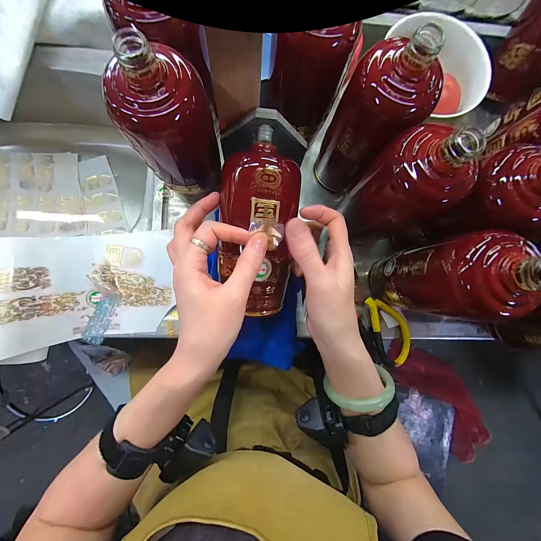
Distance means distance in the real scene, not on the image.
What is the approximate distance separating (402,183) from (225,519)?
286 millimetres

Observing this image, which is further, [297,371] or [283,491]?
[297,371]

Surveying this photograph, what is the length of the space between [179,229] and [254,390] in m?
0.348

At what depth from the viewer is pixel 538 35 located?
325mm

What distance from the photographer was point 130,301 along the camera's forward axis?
1.053ft

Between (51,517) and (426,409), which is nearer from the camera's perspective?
(51,517)

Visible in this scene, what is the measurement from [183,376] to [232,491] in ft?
0.319

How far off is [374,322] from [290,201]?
8.53 inches

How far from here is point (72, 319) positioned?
1.006 feet

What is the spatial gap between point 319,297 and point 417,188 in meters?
0.132

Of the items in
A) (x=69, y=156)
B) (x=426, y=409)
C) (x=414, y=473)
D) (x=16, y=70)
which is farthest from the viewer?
(x=426, y=409)

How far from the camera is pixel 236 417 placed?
14.47 inches

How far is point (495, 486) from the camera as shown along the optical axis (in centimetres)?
126.8

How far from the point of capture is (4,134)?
0.464 meters

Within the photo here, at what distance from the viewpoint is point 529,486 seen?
1.242 metres

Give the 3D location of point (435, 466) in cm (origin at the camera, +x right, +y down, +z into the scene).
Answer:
(75.6, 90.0, 108.5)

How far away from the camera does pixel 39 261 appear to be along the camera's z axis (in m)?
0.290

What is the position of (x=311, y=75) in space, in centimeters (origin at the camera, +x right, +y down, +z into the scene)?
(4.3, -20.6, 24.9)

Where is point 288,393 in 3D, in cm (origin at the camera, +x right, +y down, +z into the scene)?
(3.6, 24.3, 46.7)

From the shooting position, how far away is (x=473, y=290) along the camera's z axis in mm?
201

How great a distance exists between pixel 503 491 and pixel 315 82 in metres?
2.087

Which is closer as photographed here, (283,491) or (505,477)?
(283,491)

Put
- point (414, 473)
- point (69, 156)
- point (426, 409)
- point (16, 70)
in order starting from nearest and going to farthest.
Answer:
point (414, 473) < point (16, 70) < point (69, 156) < point (426, 409)
